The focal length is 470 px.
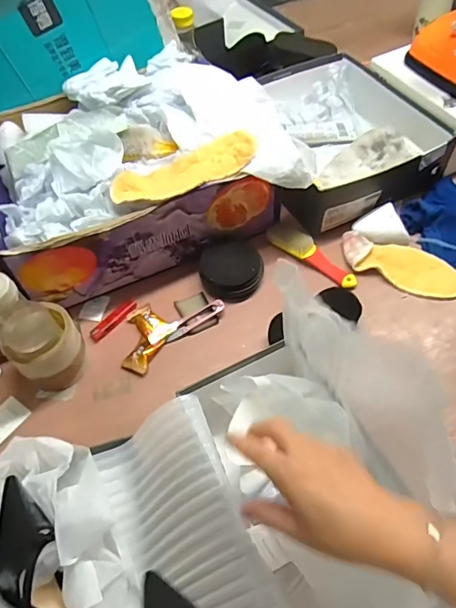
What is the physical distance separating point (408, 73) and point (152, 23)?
1.403 feet

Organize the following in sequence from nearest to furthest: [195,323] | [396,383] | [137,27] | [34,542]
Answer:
[396,383] < [34,542] < [195,323] < [137,27]

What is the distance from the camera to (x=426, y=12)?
3.241ft

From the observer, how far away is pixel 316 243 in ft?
2.404

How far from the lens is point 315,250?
2.337ft

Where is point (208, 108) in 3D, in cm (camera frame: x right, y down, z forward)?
(-2.8, -27.5, 66.4)

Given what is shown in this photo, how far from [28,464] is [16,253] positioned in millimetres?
250

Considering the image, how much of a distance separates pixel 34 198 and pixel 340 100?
1.936 ft

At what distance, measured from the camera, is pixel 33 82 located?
0.736 m

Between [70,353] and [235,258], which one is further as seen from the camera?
[235,258]

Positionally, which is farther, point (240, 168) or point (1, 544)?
point (240, 168)

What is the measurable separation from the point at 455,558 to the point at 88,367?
482mm

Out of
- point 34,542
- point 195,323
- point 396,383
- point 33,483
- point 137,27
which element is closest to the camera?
point 396,383

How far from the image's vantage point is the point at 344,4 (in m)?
1.171

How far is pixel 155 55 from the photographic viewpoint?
767 millimetres

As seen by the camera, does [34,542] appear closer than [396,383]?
No

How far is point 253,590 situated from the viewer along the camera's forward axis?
41.0 centimetres

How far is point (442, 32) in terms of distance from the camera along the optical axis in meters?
0.740

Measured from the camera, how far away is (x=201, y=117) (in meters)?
0.662

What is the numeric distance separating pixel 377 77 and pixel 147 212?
1.684 ft

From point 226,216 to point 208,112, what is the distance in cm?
14.7

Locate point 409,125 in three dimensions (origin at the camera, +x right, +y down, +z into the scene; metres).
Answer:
(0.307, -0.302, 0.800)

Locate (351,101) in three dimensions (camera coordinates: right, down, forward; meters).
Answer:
(0.233, -0.382, 0.889)
